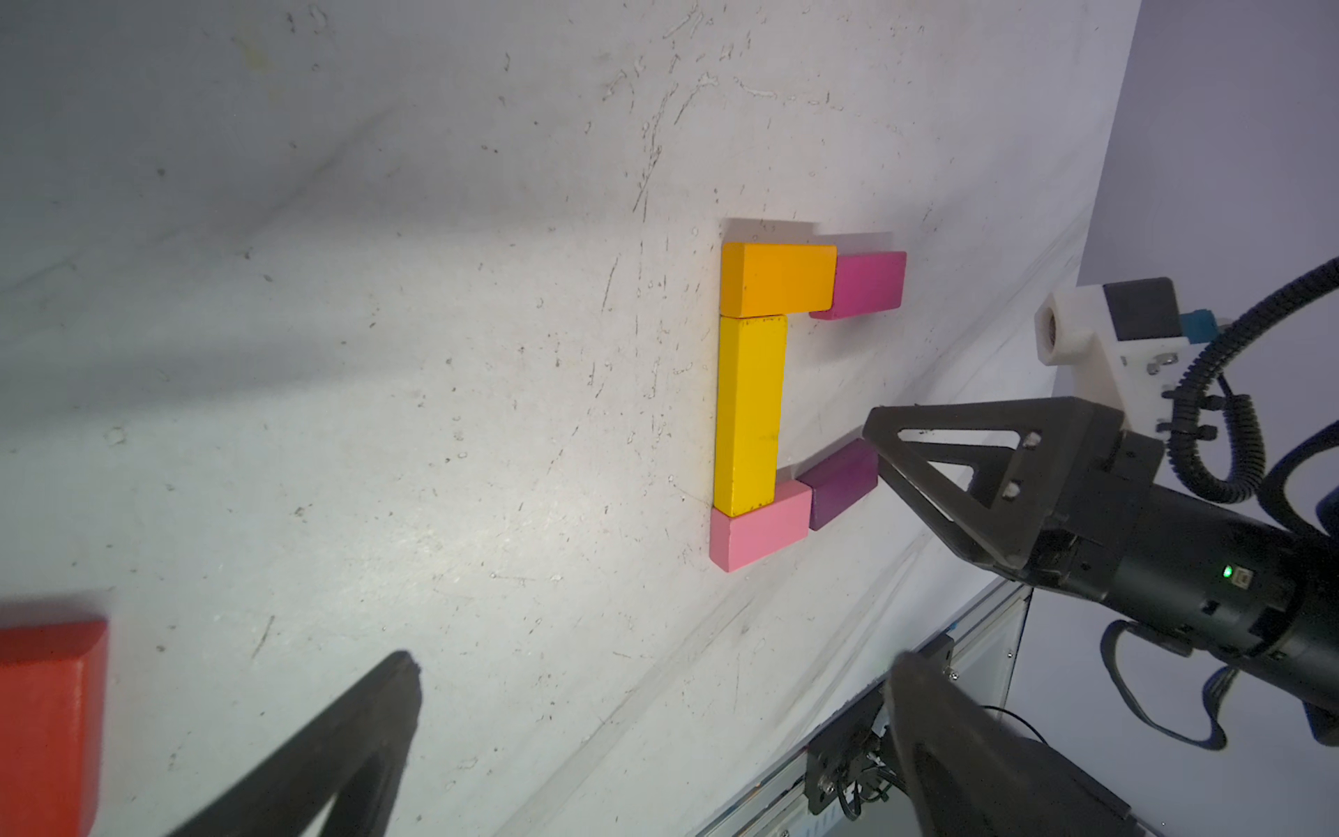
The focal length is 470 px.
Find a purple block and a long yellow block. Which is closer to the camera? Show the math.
Purple block: pixel (844, 478), depth ≈ 27.9 cm
Long yellow block: pixel (750, 338), depth ≈ 20.9 cm
Depths: 20.9 < 27.9
Closer to the camera: long yellow block
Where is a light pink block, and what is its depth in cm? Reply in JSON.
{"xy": [750, 536], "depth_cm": 24.1}
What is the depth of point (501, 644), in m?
0.194
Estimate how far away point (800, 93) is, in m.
0.211
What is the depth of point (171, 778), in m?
0.142
